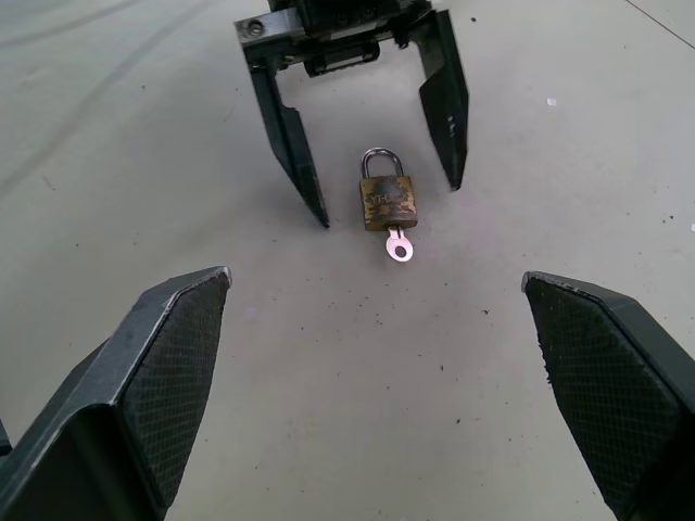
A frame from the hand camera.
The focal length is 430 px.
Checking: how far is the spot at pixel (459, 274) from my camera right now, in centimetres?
19.2 centimetres
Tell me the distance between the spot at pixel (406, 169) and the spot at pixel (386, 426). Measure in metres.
0.122 metres
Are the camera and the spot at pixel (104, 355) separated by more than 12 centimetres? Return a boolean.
False
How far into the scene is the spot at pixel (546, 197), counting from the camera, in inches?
8.3 inches
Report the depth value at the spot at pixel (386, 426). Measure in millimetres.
155 millimetres
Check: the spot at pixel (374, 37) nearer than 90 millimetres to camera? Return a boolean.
False
